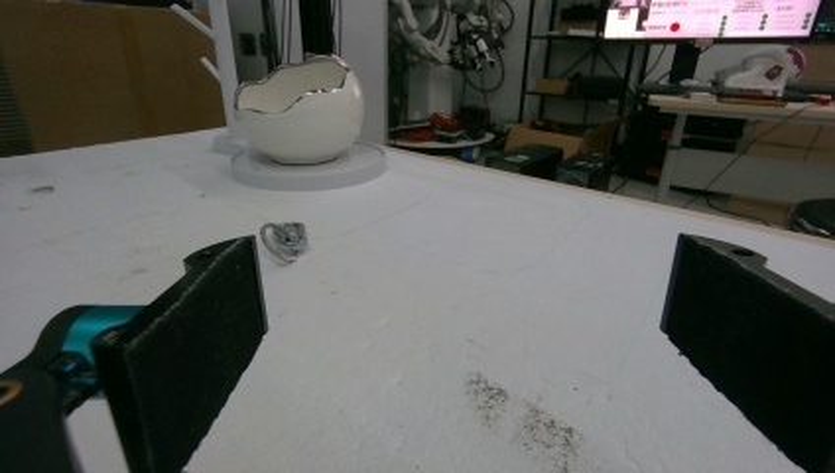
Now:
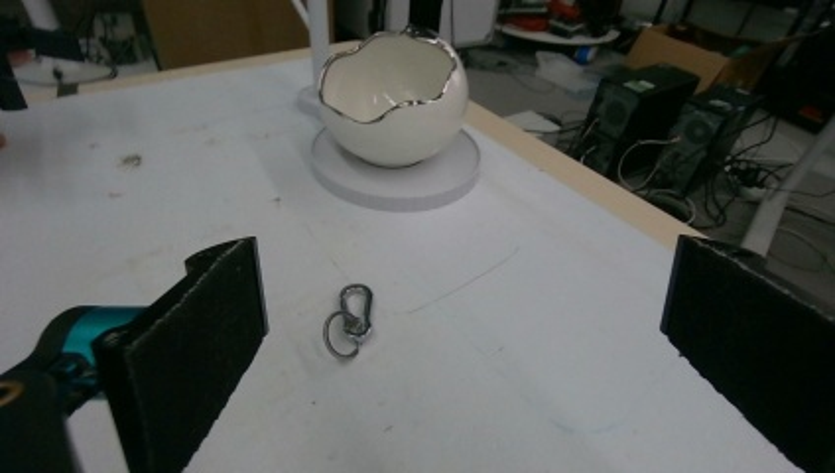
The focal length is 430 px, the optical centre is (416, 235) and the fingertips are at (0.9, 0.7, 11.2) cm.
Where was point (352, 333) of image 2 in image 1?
[288, 242]
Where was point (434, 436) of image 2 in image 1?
[378, 291]
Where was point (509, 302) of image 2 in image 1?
[428, 221]
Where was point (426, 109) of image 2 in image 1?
[330, 97]
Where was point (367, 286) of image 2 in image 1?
[297, 222]
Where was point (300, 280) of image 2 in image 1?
[233, 230]
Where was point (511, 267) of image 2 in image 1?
[425, 205]
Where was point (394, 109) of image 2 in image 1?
[302, 98]
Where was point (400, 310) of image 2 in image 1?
[331, 235]
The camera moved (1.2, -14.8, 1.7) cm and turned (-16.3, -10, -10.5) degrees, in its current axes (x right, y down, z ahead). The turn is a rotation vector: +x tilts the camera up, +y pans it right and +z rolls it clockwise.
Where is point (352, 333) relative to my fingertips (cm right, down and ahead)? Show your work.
Match in image 1: (288, 242)
Lens distortion: small
Without the rotation = (288, 242) rotated by (16.3, 10, 10.5) degrees = (375, 102)
Shift in y = 102 − 333 = -231 px
Pixels from centre = 102 − 235 = -133 px
Depth = (focal length × move down − pixels from centre × move ahead) / shift = (430 × (-14.8) − (-133) × 1.7) / (-231) = (-6364 − (-226.1)) / (-231) = -6137.9 / (-231) = 26.6 cm
Right of the camera = (x − centre x) × depth / focal length = (352 − 416) × 26.6 / 430 = -4.0 cm
Down from the camera = (y − centre y) × depth / focal length = (333 − 235) × 26.6 / 430 = 6.1 cm
Offset = (right, down, depth) − fingertips = (-4.0, 6.1, 26.6) − (0.9, 0.7, 11.2) = (-4.9, 5.4, 15.4) cm
Would closing now pinch that exact spot? no
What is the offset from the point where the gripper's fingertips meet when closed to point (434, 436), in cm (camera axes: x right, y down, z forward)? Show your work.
Match in image 1: (378, 291)
Lens distortion: small
Without the rotation = (378, 291) rotated by (16.3, 10, 10.5) degrees = (455, 167)
Shift in y = 167 − 436 = -269 px
Pixels from centre = 167 − 235 = -68 px
Depth = (focal length × move down − pixels from centre × move ahead) / shift = (430 × (-14.8) − (-68) × 1.7) / (-269) = (-6364 − (-115.6)) / (-269) = -6248.4 / (-269) = 23.2 cm
Right of the camera = (x − centre x) × depth / focal length = (434 − 416) × 23.2 / 430 = 1.0 cm
Down from the camera = (y − centre y) × depth / focal length = (436 − 235) × 23.2 / 430 = 10.8 cm
Offset = (right, down, depth) − fingertips = (1.0, 10.8, 23.2) − (0.9, 0.7, 11.2) = (0.1, 10.1, 12.0) cm
Would closing now pinch that exact spot? no
